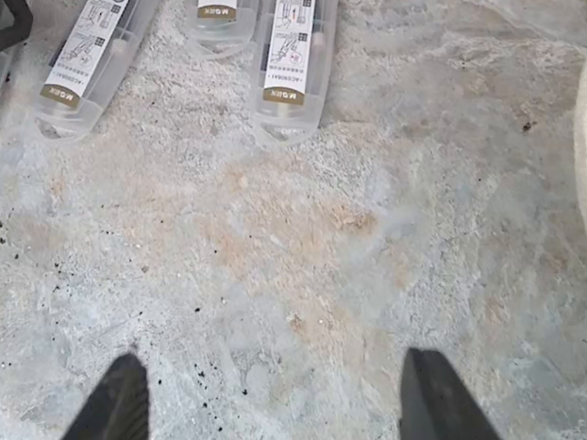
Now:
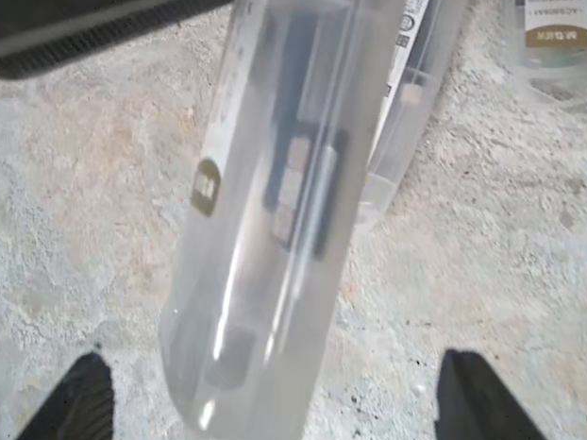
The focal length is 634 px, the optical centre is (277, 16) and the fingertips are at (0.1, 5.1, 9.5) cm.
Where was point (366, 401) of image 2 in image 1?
[66, 265]
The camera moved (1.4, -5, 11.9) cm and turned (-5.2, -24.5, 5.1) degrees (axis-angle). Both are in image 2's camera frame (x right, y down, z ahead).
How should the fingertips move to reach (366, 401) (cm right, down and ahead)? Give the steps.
In image 1: (66, 265)
Lens distortion: small
Without the rotation = (66, 265) rotated by (5.2, 24.5, -5.1) degrees = (365, 197)
Disparity in y = 197 - 401 = -204 px
Pixels from centre = 197 - 16 = 181 px
Depth = (focal length × move down - pixels from centre × move ahead) / disparity = (634 × (-5) - 181 × 11.9) / (-204) = (-3170 - 2153.9) / (-204) = -5323.9 / (-204) = 26.1 cm
Right of the camera ≈ 3.7 cm
Down from the camera ≈ 14.7 cm
From the fingertips = (right, down, depth) - fingertips = (3.7, 14.7, 26.1) - (0.1, 5.1, 9.5) = (3.6, 9.6, 16.6) cm
Between the fingers? no
